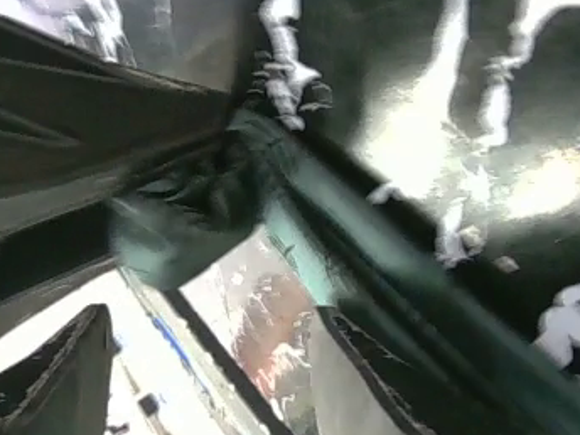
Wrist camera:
Looking at this photo, what's the depth of the spot at pixel (128, 26)?
Options: 19.1 cm | 4.7 cm | 2.3 cm | 9.5 cm
19.1 cm
Measure the spot at pixel (365, 410) to the spot at pixel (128, 26), straight line.
Options: 8.5 cm | 14.1 cm
14.1 cm
nearer the camera? the spot at pixel (437, 299) or the spot at pixel (365, 410)
Options: the spot at pixel (437, 299) | the spot at pixel (365, 410)
the spot at pixel (365, 410)
whats closer to the camera the spot at pixel (326, 284) or the spot at pixel (208, 327)
Options: the spot at pixel (208, 327) | the spot at pixel (326, 284)
the spot at pixel (326, 284)
Tell me how far into the scene the spot at pixel (563, 356) sits, measured from the camera.
Options: 20.3 cm | 10.5 cm
10.5 cm
